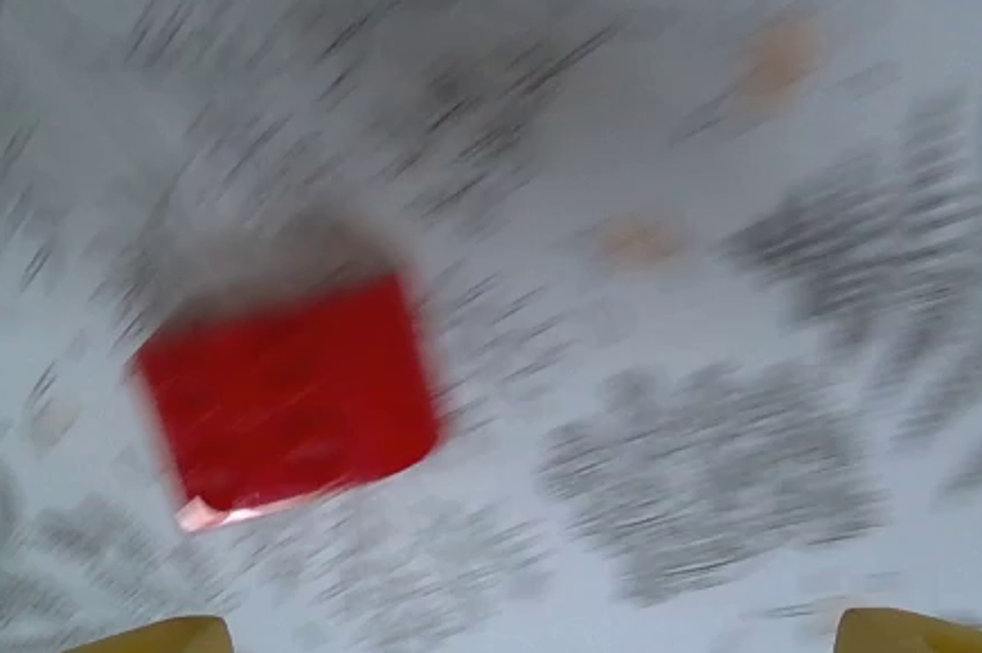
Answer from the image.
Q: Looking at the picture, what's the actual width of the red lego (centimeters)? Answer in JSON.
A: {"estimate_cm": 4.4}
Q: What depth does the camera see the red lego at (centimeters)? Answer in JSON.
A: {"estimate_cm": 14.3}
